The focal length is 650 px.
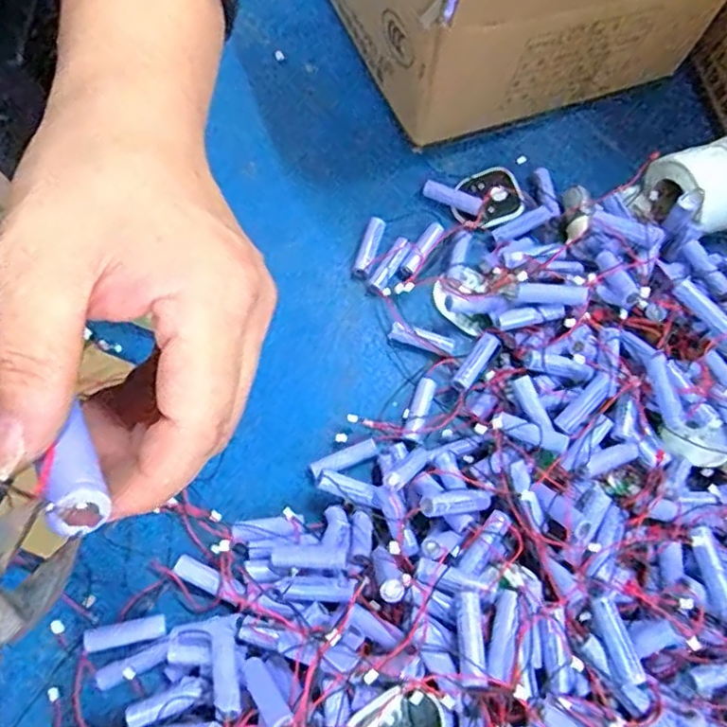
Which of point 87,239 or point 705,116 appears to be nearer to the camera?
point 87,239

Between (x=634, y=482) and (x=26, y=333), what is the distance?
421 millimetres

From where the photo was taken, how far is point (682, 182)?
1.709 feet

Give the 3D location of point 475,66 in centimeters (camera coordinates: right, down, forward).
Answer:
(8.1, -21.5, 47.4)

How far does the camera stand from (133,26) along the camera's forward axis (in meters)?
0.178

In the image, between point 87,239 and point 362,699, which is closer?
point 87,239

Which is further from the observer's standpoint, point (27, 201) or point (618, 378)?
point (618, 378)

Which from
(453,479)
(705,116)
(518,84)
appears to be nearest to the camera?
(453,479)

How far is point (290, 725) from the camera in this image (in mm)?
349

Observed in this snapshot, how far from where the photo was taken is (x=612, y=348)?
1.538 feet

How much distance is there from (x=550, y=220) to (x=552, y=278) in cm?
8.7

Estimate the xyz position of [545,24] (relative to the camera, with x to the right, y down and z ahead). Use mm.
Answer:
(129, -241, 465)

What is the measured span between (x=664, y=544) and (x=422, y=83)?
1.198 feet

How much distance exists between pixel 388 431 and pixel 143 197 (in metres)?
0.347

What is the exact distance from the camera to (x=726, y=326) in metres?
0.464

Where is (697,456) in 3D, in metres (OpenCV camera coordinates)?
(0.240, 0.067, 0.471)

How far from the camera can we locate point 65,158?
16.2cm

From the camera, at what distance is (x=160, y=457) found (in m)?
0.158

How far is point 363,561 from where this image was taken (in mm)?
429

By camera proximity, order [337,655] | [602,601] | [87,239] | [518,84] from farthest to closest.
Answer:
[518,84] → [602,601] → [337,655] → [87,239]

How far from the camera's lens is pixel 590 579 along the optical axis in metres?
0.410

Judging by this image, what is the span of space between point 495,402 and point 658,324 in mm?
131

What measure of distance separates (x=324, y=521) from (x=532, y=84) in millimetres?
378
